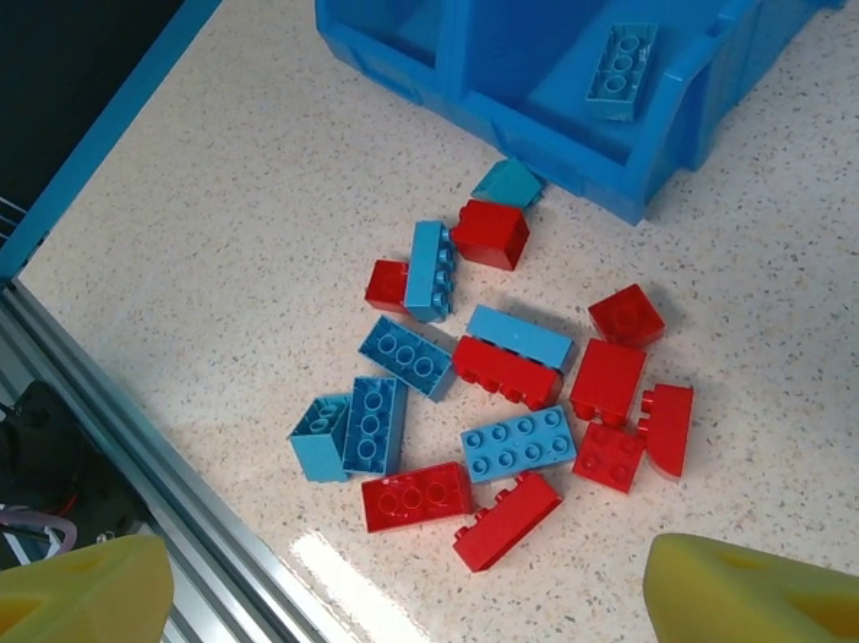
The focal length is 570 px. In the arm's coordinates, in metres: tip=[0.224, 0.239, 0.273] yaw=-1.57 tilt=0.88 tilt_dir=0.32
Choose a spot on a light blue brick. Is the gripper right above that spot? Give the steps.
Light blue brick: pixel (621, 67)
Where the gripper would land: (570, 563)
Gap right in the image ≈ 0.072 m
Gap up in the image ≈ 0.321 m
Image right, in the arm's axes = (cos(yaw), sin(yaw)) = (cos(-1.57), sin(-1.57)) = (0.001, -1.000)
Image up, in the arm's axes = (-sin(yaw), cos(yaw)) = (1.000, 0.001)
Move = gap right × image right + gap up × image up = 0.072 × (0.001, -1.000) + 0.321 × (1.000, 0.001) = (0.321, -0.072) m
New position = tip + move = (0.224, 0.239) + (0.321, -0.072) = (0.545, 0.167) m
Length of the move = √(0.321² + (-0.072)²) = 0.329 m
Lined up (within 0.02 m)? 0.329 ≥ 0.02, so no
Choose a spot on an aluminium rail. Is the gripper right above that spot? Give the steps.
Aluminium rail: pixel (151, 477)
Where the gripper would land: (570, 563)
Gap right in the image ≈ -0.322 m
Gap up in the image ≈ 0.066 m
Image right, in the arm's axes = (cos(yaw), sin(yaw)) = (cos(-1.57), sin(-1.57)) = (0.001, -1.000)
Image up, in the arm's axes = (-sin(yaw), cos(yaw)) = (1.000, 0.001)
Move = gap right × image right + gap up × image up = -0.322 × (0.001, -1.000) + 0.066 × (1.000, 0.001) = (0.066, 0.322) m
New position = tip + move = (0.224, 0.239) + (0.066, 0.322) = (0.290, 0.561) m
Length of the move = √(0.066² + 0.322²) = 0.329 m
Lined up (within 0.02 m)? 0.329 ≥ 0.02, so no
